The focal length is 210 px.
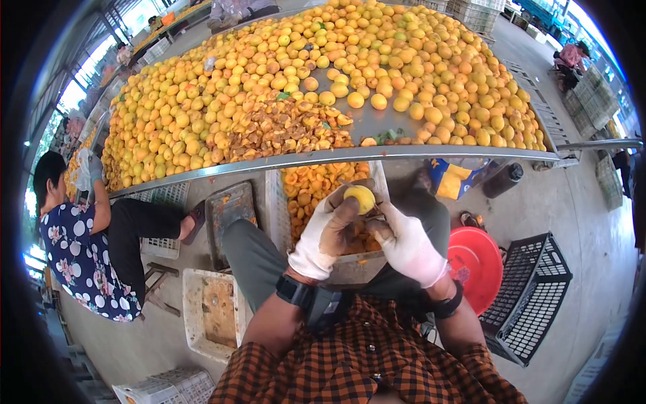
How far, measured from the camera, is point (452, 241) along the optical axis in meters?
0.803

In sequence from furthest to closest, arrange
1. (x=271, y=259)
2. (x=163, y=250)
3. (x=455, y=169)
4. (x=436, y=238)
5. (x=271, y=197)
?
(x=163, y=250), (x=455, y=169), (x=271, y=197), (x=271, y=259), (x=436, y=238)

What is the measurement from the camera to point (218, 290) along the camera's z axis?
2.631 feet

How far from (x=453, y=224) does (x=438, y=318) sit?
0.710 meters

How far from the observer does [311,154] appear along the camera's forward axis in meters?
0.436

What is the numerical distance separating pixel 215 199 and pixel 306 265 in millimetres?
909

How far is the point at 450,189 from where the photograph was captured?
0.820m

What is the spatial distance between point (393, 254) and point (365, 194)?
0.282ft

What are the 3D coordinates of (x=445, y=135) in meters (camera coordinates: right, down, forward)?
(0.279, -0.166, 0.449)

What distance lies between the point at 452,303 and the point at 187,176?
0.657 m

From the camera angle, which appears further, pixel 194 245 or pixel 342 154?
pixel 194 245

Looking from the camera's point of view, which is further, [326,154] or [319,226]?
[326,154]

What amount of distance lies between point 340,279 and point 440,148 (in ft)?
2.005

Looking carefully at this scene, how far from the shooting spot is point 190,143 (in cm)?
47.3

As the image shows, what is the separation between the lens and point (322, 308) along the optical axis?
0.253 m

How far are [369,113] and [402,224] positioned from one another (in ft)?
1.310

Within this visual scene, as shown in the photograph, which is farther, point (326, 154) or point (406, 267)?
point (326, 154)

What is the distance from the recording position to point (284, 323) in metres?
0.264

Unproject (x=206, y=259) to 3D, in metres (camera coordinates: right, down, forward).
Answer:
(-0.633, 0.284, 0.848)

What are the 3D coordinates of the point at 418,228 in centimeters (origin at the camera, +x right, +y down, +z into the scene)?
(11.4, 3.7, 26.3)

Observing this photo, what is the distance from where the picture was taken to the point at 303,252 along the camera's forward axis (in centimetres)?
27.4

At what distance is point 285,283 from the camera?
27.5 cm

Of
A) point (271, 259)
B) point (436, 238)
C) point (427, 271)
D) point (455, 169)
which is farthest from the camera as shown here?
point (455, 169)
